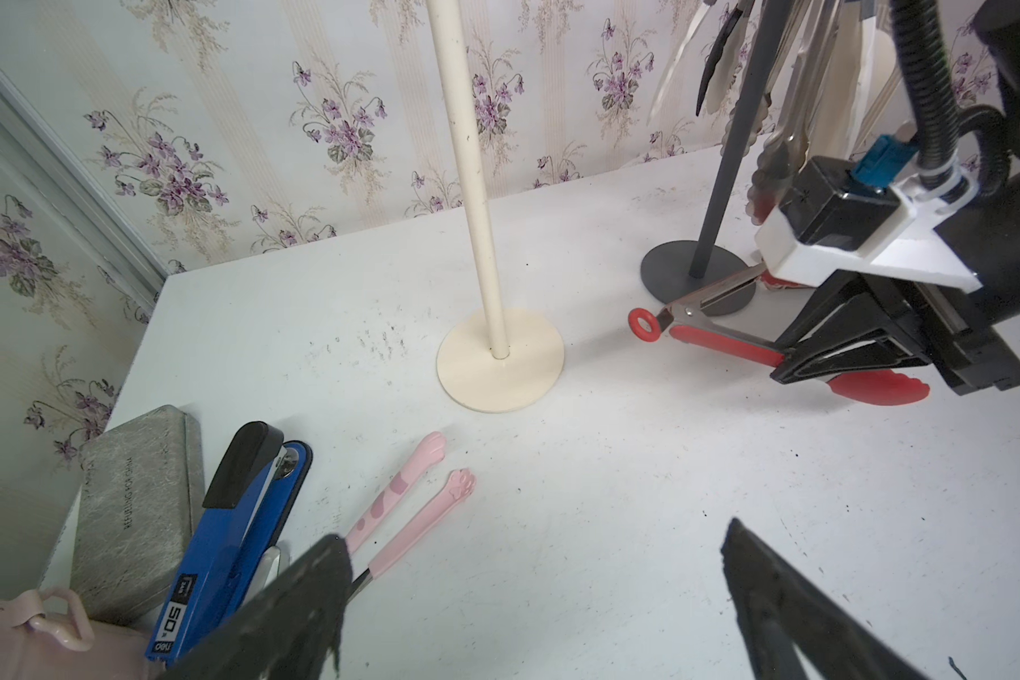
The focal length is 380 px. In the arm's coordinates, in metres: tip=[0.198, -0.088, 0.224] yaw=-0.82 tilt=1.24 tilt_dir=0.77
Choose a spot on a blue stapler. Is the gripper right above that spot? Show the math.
Blue stapler: at (236, 530)
Where the gripper would land: (554, 661)
Gap right in the picture ≈ -0.230 m
Gap up in the picture ≈ 0.067 m
Picture right, in the arm's axes = (cos(yaw), sin(yaw)) = (cos(-0.82), sin(-0.82)) = (0.682, -0.731)
Picture up, in the arm's axes = (-sin(yaw), cos(yaw)) = (0.731, 0.682)
Move = gap right × picture right + gap up × picture up = -0.230 × (0.682, -0.731) + 0.067 × (0.731, 0.682) = (-0.108, 0.214) m
Target = tip + move = (0.198, -0.088) + (-0.108, 0.214) = (0.090, 0.126) m
Length of the move = √((-0.108)² + 0.214²) = 0.240 m
Lined up (within 0.02 m)? 0.240 ≥ 0.02, so no
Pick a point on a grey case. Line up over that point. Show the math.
Grey case: at (135, 506)
Where the gripper would land: (554, 661)
Gap right in the picture ≈ -0.321 m
Gap up in the picture ≈ 0.085 m
Picture right, in the arm's axes = (cos(yaw), sin(yaw)) = (cos(-0.82), sin(-0.82)) = (0.682, -0.731)
Picture up, in the arm's axes = (-sin(yaw), cos(yaw)) = (0.731, 0.682)
Move = gap right × picture right + gap up × picture up = -0.321 × (0.682, -0.731) + 0.085 × (0.731, 0.682) = (-0.157, 0.293) m
Target = tip + move = (0.198, -0.088) + (-0.157, 0.293) = (0.041, 0.205) m
Length of the move = √((-0.157)² + 0.293²) = 0.332 m
Lined up to begin with (within 0.02 m)? 0.332 ≥ 0.02, so no
